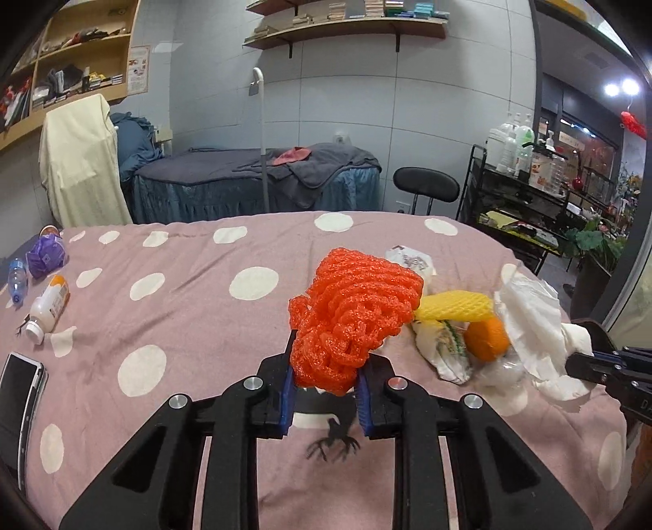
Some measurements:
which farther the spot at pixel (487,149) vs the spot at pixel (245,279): The spot at pixel (487,149).
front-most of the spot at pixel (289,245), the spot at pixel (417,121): The spot at pixel (289,245).
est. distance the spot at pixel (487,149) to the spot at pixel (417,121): 44.1 cm.
